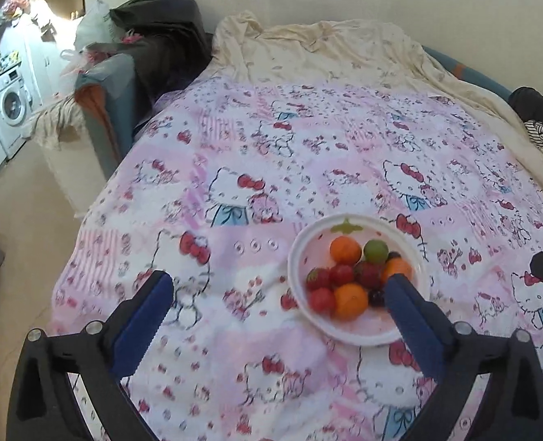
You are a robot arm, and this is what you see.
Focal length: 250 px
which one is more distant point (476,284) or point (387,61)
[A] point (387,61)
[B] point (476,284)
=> [A]
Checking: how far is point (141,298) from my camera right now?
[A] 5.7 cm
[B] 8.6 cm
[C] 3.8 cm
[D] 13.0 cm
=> [B]
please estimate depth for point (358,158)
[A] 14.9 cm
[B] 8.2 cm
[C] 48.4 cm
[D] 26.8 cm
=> [C]
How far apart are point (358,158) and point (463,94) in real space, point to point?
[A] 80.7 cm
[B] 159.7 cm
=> [A]
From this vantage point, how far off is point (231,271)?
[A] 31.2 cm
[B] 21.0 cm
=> [A]
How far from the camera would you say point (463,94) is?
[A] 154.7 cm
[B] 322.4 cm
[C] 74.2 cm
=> [C]
